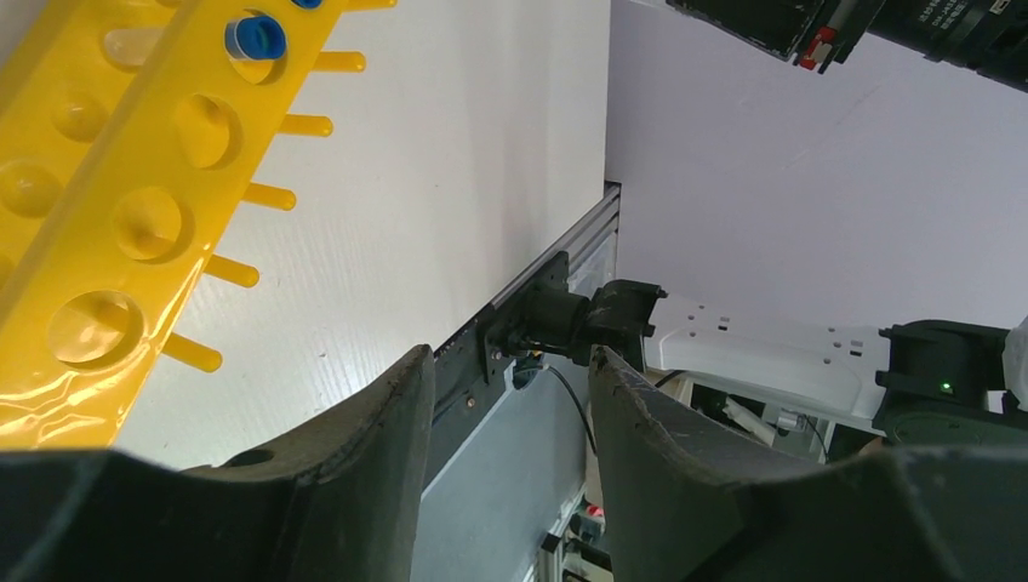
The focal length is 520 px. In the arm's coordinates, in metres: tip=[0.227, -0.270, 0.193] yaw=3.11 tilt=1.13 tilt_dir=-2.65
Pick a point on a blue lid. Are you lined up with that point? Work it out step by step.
Blue lid: pixel (258, 29)
Spot straight below the gripper: (147, 256)
Error right in the image ≈ 0.008 m
Error up in the image ≈ 0.088 m
Image right, in the arm's axes = (cos(yaw), sin(yaw)) = (cos(3.11), sin(3.11)) = (-1.000, 0.032)
Image up, in the arm's axes = (-sin(yaw), cos(yaw)) = (-0.032, -1.000)
Move = error right * image right + error up * image up = 0.008 * (-1.000, 0.032) + 0.088 * (-0.032, -1.000) = (-0.011, -0.088) m
New position = tip + move = (0.227, -0.270) + (-0.011, -0.088) = (0.216, -0.358) m
Distance to move = sqrt((-0.011)^2 + (-0.088)^2) = 0.089 m
Lined up (within 0.02 m)? 0.089 >= 0.02, so no
